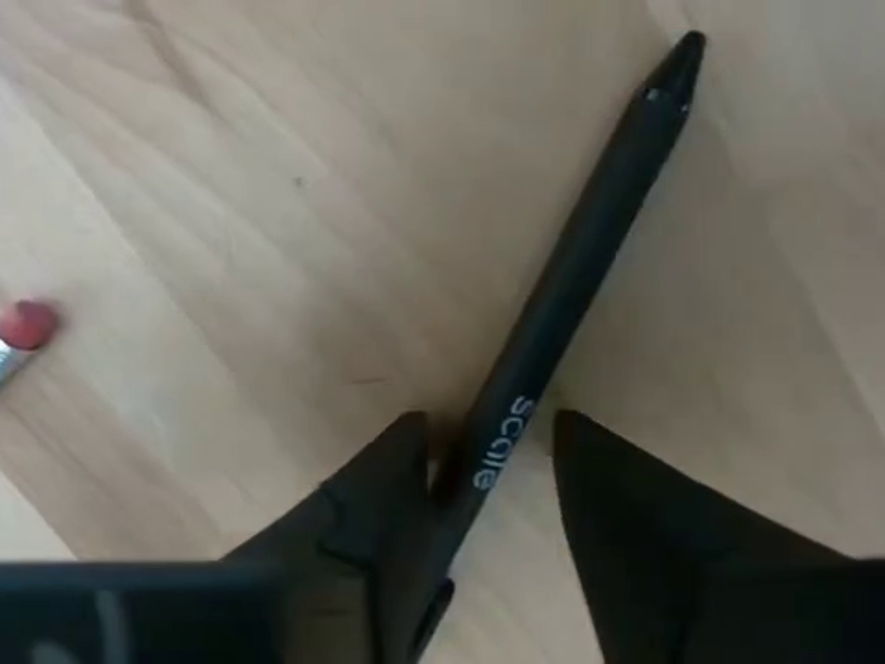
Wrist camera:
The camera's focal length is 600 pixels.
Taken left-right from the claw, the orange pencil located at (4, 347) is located 8 cm left.
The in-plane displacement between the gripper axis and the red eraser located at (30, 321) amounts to 8 cm left and 2 cm up.
